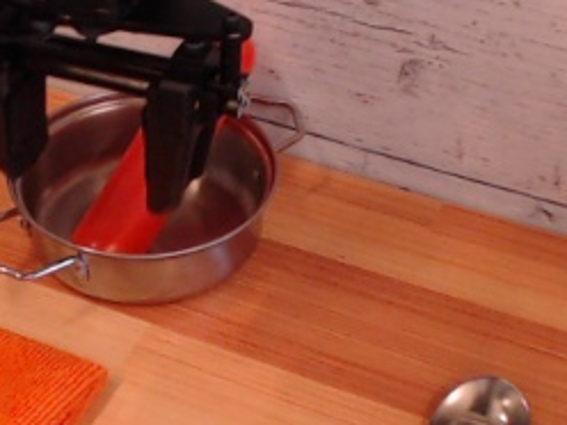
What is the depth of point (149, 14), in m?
0.41
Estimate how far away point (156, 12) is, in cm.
40.7
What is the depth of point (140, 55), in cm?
42.4
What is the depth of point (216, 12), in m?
0.41
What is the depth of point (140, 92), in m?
0.42
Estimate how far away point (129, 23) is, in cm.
40.3
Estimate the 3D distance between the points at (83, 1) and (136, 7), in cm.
1.6
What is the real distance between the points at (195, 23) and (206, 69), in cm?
1.6
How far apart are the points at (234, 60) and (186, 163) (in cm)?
3.5
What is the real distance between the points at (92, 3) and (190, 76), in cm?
3.5
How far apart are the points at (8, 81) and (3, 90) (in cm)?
0.4
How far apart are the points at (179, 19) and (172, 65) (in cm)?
1.4
